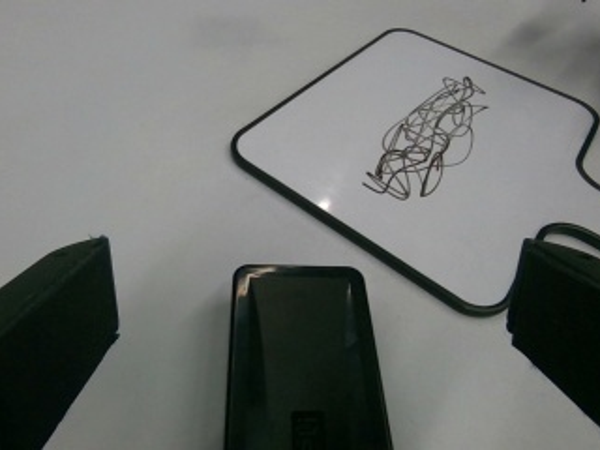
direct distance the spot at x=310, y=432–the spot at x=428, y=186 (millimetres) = 148
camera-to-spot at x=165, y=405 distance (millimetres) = 145
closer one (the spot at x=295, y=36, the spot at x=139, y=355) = spot at x=139, y=355
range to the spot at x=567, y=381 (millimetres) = 79
